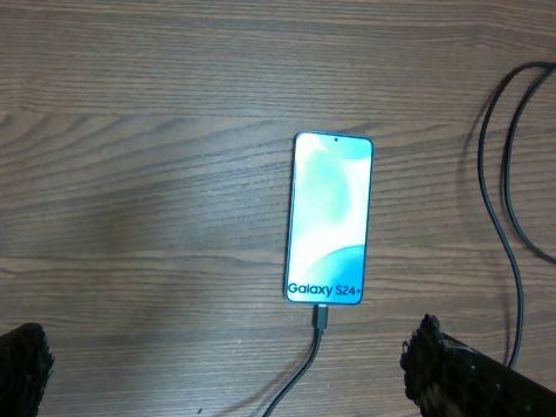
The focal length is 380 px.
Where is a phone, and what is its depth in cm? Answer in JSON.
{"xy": [331, 177], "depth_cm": 35.2}
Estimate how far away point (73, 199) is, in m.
0.328
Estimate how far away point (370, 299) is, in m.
0.367
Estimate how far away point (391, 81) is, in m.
0.369
